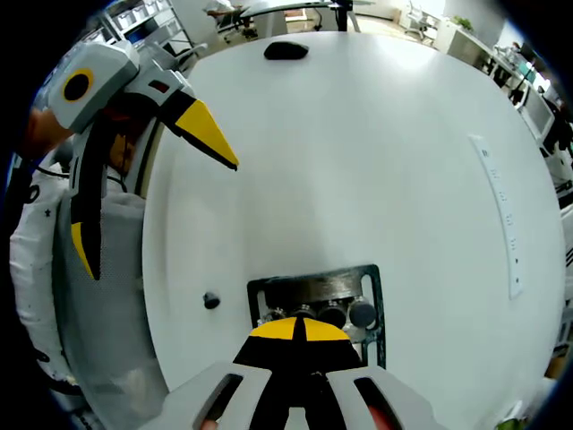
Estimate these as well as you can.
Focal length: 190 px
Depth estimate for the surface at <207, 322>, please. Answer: about 0.19 metres
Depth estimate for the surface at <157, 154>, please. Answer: about 0.26 metres
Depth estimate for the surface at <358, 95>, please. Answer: about 0.24 metres
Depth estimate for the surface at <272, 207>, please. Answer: about 0.21 metres
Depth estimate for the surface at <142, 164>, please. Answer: about 1.13 metres
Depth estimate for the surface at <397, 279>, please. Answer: about 0.18 metres
